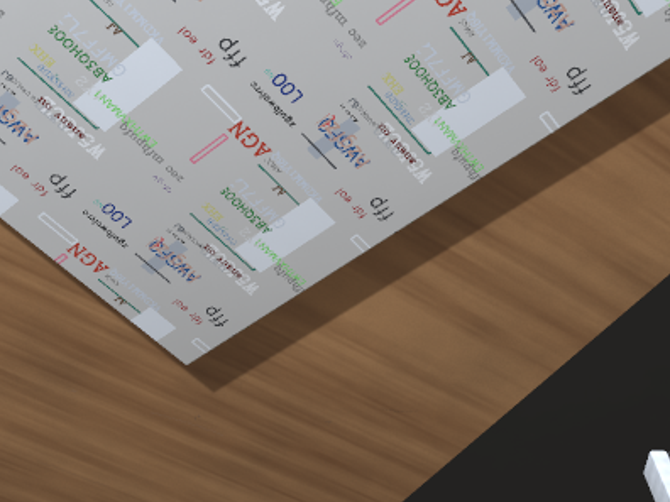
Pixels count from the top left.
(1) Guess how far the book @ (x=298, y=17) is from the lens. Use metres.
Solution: 0.24
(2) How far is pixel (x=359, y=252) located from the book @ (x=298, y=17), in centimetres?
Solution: 8
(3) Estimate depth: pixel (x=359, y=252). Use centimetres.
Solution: 29
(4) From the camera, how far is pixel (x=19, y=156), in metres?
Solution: 0.26
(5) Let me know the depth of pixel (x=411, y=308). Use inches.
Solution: 13
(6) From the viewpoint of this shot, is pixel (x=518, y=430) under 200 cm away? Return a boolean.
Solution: True
